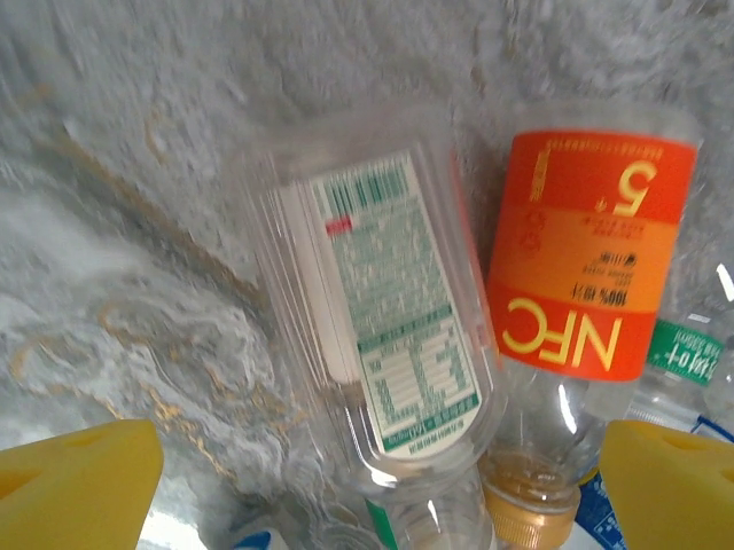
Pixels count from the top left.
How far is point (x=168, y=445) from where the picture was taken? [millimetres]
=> 150 millimetres
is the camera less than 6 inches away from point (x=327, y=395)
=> yes
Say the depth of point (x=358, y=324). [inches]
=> 4.2 inches
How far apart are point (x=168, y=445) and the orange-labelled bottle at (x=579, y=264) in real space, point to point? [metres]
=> 0.146 metres
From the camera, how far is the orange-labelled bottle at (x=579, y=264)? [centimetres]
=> 13.7 centimetres
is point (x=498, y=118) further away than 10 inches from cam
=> no
